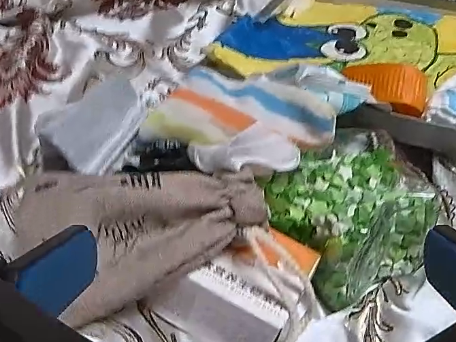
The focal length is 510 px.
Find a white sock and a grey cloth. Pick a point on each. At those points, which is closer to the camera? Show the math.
White sock: pixel (248, 156), depth ≈ 29.3 cm
Grey cloth: pixel (95, 126), depth ≈ 33.9 cm
Compare the depths: 29.3 < 33.9
Closer to the camera: white sock
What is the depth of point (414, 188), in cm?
35.9
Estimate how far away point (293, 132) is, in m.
0.329
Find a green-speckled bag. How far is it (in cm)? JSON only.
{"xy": [350, 211], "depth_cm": 34.0}
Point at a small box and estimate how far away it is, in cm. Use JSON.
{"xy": [235, 309], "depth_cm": 26.1}
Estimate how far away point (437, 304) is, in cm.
31.5
